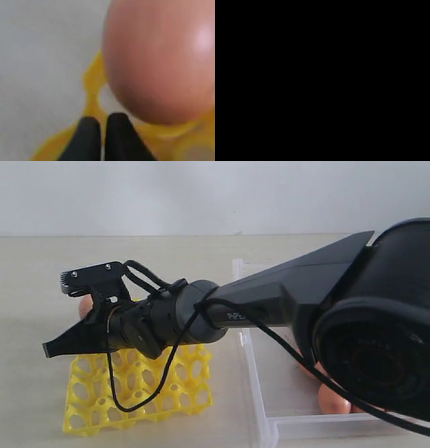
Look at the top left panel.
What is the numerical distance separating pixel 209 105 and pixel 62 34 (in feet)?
0.339

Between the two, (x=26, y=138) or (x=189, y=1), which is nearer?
(x=189, y=1)

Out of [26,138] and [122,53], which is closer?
[122,53]

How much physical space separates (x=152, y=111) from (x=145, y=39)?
21 millimetres

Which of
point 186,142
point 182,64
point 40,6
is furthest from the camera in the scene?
point 40,6

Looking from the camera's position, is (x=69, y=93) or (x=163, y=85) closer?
(x=163, y=85)

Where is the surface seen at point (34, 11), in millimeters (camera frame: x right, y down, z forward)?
(-40, -38, 211)

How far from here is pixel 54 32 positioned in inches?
7.94

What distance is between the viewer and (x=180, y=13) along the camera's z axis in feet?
0.345

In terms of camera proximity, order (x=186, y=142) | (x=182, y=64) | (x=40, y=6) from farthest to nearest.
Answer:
(x=40, y=6), (x=186, y=142), (x=182, y=64)

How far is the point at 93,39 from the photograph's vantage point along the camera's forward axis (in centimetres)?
19.4

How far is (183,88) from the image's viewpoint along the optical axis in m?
0.107

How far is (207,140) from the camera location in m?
0.154

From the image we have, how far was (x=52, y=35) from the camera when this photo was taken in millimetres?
201

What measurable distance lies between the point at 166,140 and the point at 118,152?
0.212 ft

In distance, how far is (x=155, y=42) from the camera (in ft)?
0.345

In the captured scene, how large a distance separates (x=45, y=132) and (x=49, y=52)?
0.041 meters

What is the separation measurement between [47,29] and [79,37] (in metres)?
0.020

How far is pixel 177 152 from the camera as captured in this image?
0.509 ft

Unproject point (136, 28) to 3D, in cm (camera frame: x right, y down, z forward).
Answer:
(0.8, -1.5, 10.8)

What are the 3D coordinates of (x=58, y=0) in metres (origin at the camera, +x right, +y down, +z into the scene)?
(-0.027, -0.044, 0.211)

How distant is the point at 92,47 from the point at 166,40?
3.57 inches

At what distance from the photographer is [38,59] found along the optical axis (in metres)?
0.196
